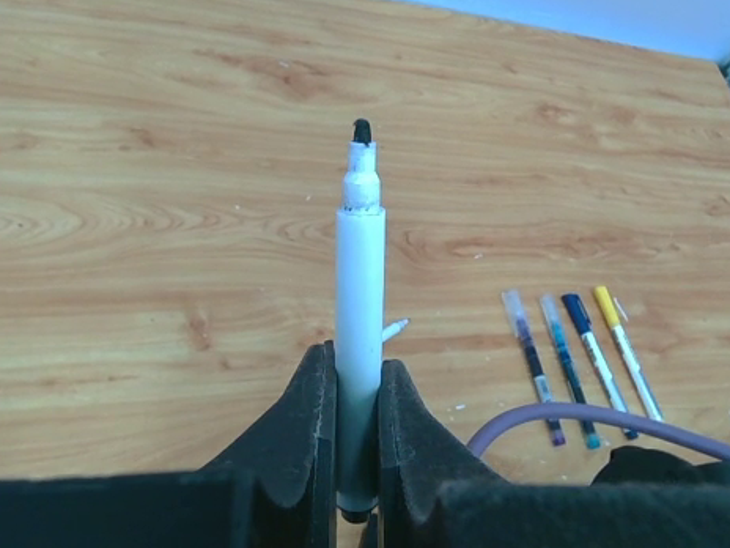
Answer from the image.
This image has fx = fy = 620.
Along the camera's viewing axis, the spot at (52,290) is 43 centimetres out.
In camera coordinates, the spot at (633,213) has a depth of 68 centimetres.
Of the spot at (175,429) and the spot at (446,285), the one nearer the lens is the spot at (175,429).
The z-distance from the camera to the spot at (150,449) is 39 centimetres.
The estimated depth of the spot at (529,498) from the camera is 3 centimetres.
From the viewpoint of this photo, the spot at (180,440) is 40 centimetres away.
